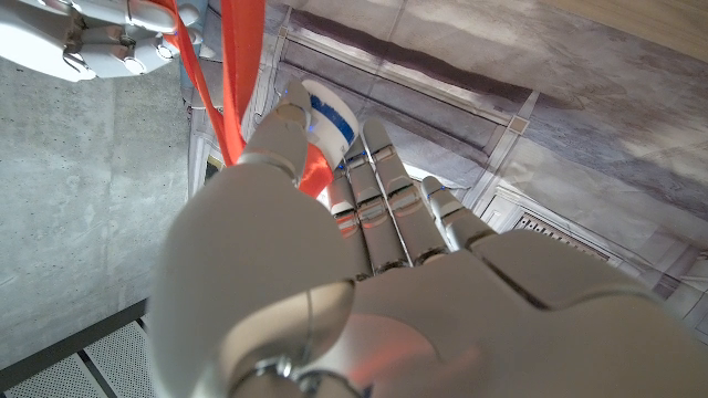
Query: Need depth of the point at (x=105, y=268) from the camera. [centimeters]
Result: 97.9 centimeters
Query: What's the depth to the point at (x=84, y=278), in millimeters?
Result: 928 millimeters
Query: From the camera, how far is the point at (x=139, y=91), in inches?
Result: 30.8 inches
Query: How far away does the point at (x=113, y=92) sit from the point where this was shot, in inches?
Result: 28.8 inches
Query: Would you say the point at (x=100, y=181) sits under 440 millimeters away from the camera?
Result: no
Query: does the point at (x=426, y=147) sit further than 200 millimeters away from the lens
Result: yes
